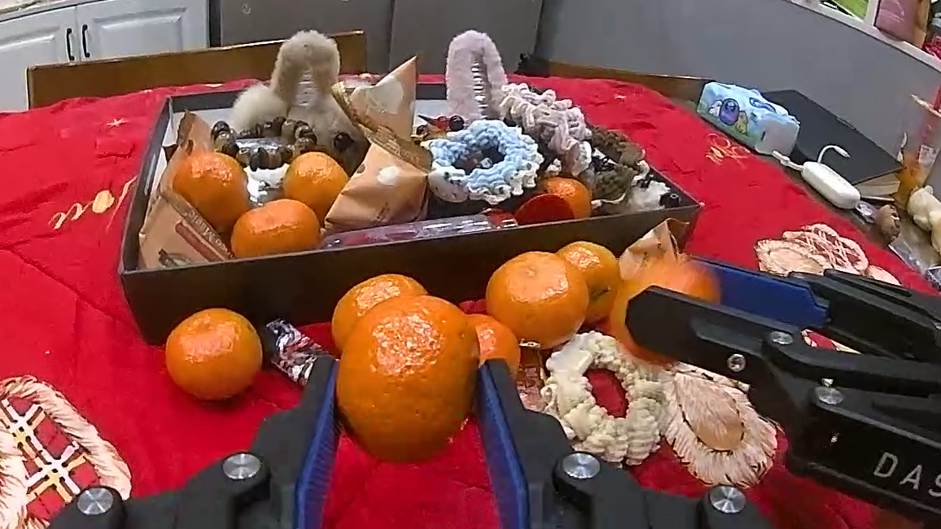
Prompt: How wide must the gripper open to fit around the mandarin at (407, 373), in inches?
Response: I'd say 1.2 in.

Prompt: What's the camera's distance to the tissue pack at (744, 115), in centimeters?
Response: It's 55.0 cm away.

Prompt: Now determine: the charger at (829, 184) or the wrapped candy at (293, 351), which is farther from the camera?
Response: The charger is further.

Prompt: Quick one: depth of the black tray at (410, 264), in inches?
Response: Depth: 8.3 in.

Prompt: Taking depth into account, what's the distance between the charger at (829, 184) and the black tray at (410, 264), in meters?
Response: Roughly 0.573 m in a straight line.

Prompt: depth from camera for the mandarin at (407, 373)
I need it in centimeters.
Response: It's roughly 10.1 cm from the lens.

